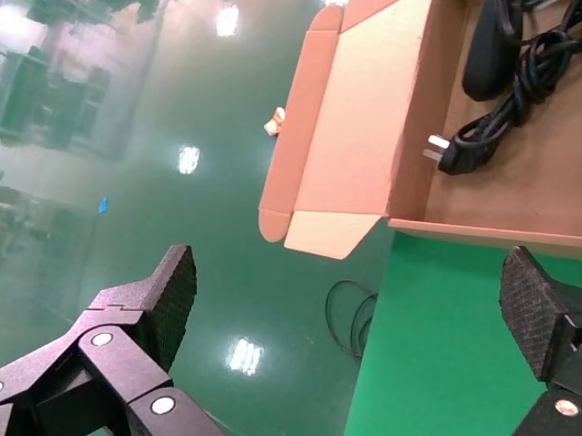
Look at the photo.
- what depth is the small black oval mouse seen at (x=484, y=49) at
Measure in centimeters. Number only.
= 39.4
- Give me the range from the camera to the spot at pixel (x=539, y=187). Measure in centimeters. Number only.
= 37.1
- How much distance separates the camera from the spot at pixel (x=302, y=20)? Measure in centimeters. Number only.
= 179.1
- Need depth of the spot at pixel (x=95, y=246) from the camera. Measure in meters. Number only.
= 2.358
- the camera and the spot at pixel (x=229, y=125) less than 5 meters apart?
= Yep
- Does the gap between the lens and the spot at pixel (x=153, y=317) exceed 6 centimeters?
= Yep
